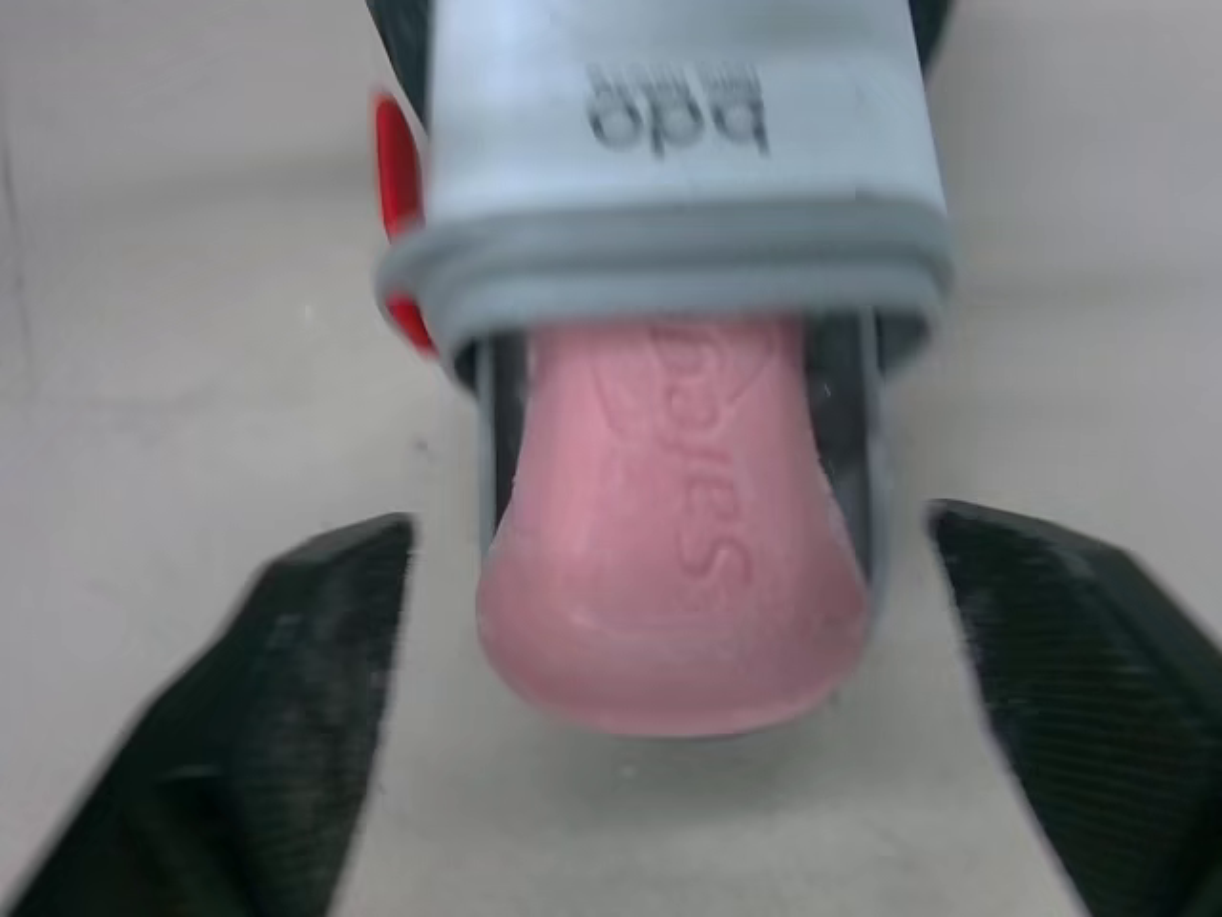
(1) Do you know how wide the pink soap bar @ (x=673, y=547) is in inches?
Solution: Around 1.7 in across.
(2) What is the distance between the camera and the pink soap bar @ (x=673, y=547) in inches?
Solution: That's 3.3 in.
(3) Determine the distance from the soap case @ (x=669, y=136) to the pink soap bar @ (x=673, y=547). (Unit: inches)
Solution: approx 1.9 in
